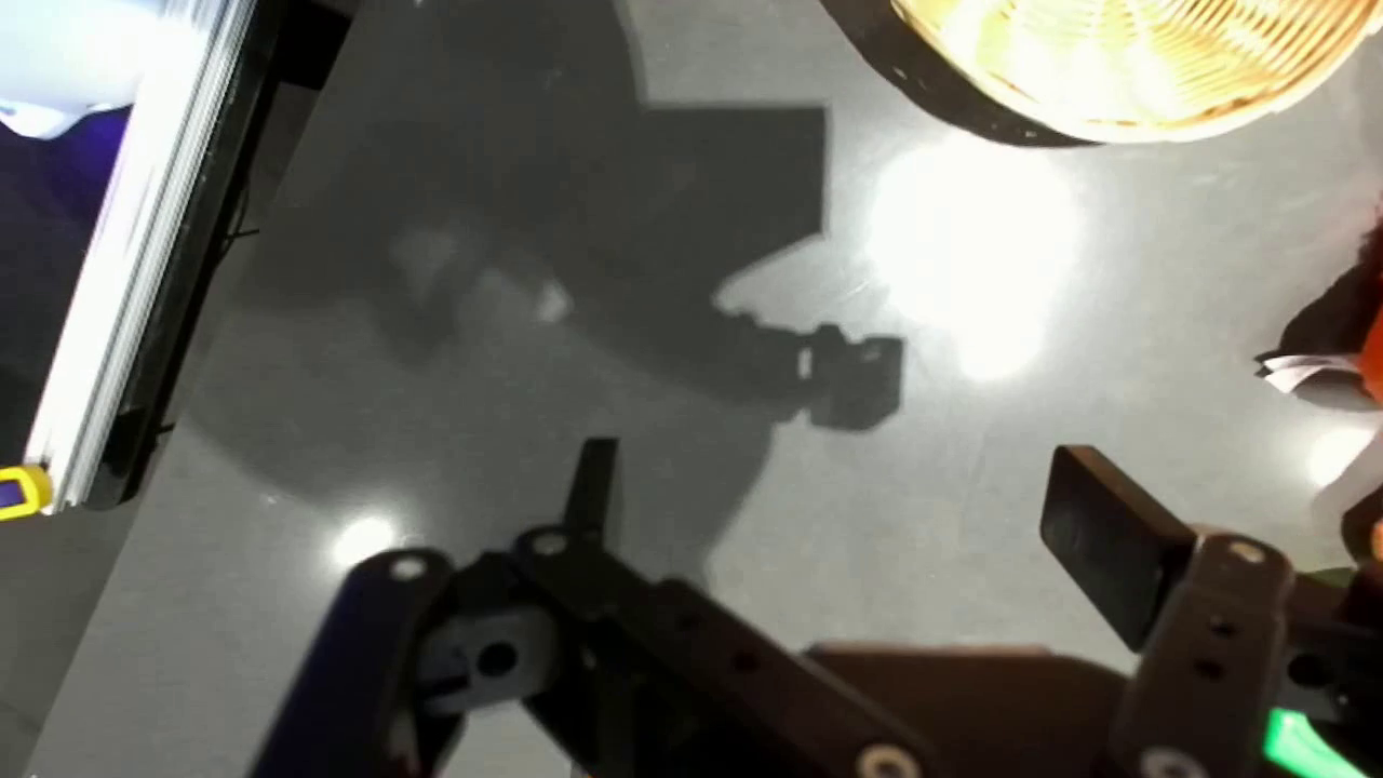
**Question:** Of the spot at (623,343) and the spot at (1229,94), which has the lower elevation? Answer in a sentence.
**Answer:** The one that's lower is the spot at (623,343).

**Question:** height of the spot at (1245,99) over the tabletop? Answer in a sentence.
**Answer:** The spot at (1245,99) is 5.7 cm above the tabletop.

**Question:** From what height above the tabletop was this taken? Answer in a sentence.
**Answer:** The lens's height over the tabletop is 33.4 cm.

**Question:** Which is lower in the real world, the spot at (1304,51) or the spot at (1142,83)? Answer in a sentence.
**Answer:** The one that's lower is the spot at (1142,83).

